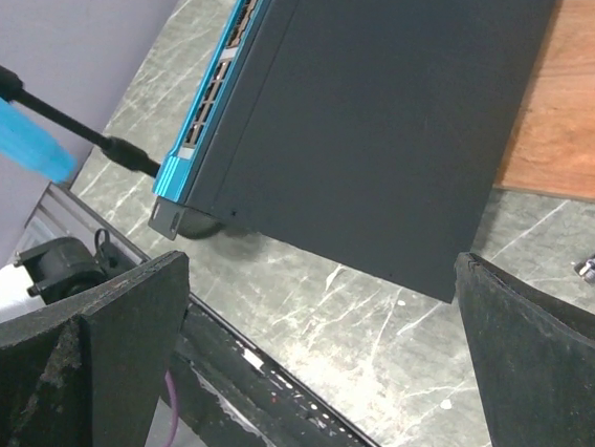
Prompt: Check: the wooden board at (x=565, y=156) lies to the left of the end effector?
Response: No.

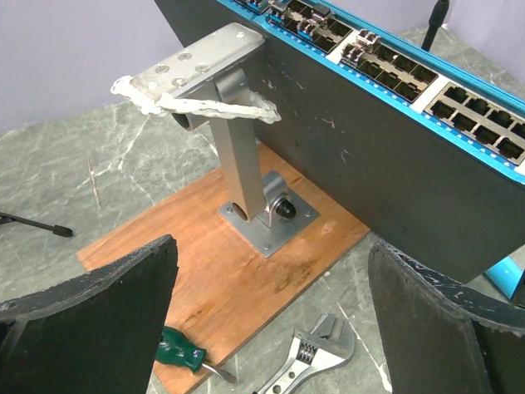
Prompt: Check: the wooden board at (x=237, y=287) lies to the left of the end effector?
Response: Yes.

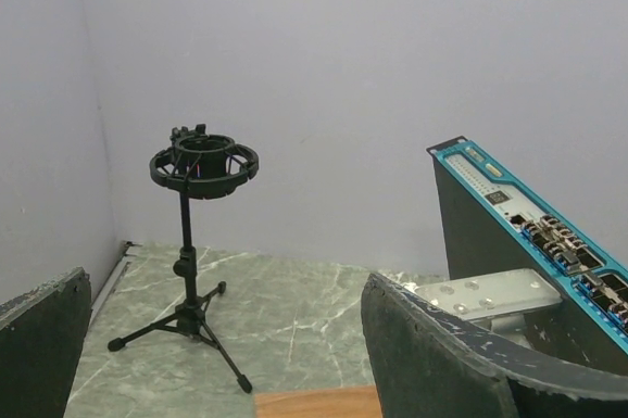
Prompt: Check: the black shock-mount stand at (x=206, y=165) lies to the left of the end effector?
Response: Yes.

